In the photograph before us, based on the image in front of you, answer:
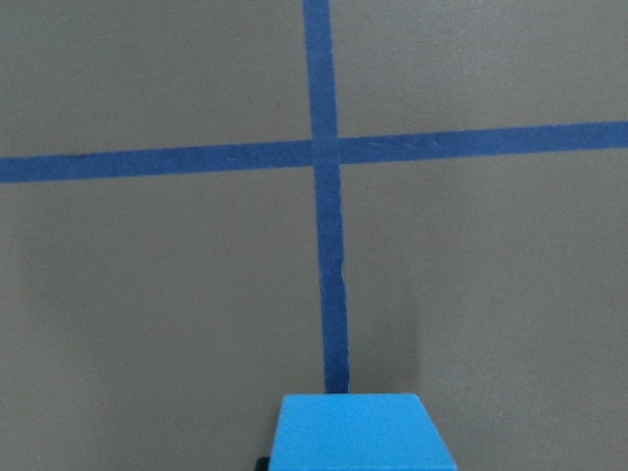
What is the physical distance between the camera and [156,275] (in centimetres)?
17.8

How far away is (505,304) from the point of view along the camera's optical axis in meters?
0.174

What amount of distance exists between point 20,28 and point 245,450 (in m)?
0.188

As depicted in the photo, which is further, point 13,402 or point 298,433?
point 13,402

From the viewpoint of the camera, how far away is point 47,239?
0.586ft

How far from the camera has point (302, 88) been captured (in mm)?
173

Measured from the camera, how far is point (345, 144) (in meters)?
0.173

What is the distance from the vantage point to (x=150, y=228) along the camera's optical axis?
17.7cm

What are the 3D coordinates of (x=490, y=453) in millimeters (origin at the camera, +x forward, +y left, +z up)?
(177, -69, -86)

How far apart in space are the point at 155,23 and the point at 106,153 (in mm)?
54

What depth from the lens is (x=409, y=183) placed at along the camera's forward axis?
173mm

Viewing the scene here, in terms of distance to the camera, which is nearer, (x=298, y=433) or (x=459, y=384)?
(x=298, y=433)

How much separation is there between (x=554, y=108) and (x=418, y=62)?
5.4 centimetres

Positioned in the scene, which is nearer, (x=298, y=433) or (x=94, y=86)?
(x=298, y=433)

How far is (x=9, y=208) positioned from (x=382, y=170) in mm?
147

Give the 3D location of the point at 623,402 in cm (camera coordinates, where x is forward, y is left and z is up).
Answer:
(17.5, -12.0, -6.6)

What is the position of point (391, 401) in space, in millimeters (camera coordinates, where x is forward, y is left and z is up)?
(155, -26, -58)

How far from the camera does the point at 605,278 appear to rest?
173 millimetres

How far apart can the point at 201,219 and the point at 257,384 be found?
0.225ft

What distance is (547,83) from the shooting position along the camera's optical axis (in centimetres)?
17.0

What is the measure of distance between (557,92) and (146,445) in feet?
0.692
